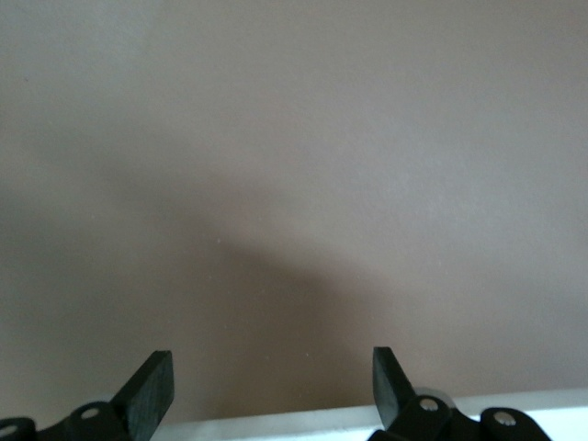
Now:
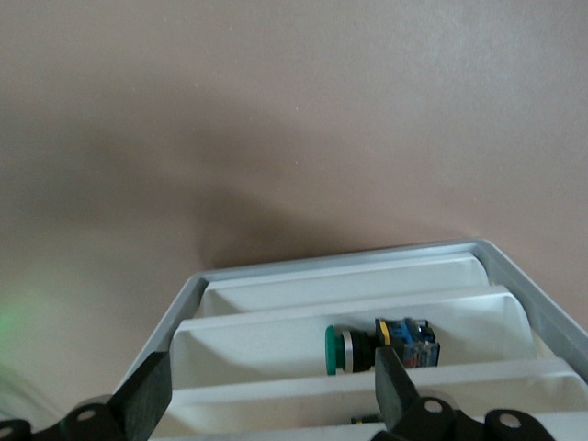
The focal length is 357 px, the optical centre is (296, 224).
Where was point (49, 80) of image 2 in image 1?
[93, 304]
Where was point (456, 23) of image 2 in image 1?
[436, 313]
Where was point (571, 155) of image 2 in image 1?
hidden
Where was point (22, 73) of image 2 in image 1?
[71, 296]
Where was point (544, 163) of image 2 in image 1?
hidden
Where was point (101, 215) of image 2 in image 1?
hidden
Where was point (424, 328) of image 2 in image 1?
out of view
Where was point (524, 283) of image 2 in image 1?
out of view
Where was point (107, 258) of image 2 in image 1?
out of view
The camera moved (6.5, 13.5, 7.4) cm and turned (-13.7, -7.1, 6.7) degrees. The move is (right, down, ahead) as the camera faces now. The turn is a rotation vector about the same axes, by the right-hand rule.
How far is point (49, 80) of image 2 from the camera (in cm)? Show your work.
In image 1: (93, 304)
Lens distortion: small
With the camera's turn undone = (93, 304) rotated by (13.7, 7.1, -6.7) degrees = (158, 234)
Shift in y = 234 - 80 = 154 px
Pixels from centre = 234 - 224 = 10 px
Depth = (focal length * move down - pixels from centre * move ahead) / shift = (357 * 13.5 - 10 * 7.4) / 154 = (4819.5 - 74) / 154 = 4745.5 / 154 = 30.8 cm
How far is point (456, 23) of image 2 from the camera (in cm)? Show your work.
In image 1: (436, 313)
Lens distortion: small
With the camera's turn undone = (436, 313) rotated by (13.7, 7.1, -6.7) degrees = (490, 209)
Shift in y = 209 - 23 = 186 px
Pixels from centre = 209 - 224 = -15 px
Depth = (focal length * move down - pixels from centre * move ahead) / shift = (357 * 13.5 - (-15) * 7.4) / 186 = (4819.5 - (-111)) / 186 = 4930.5 / 186 = 26.5 cm
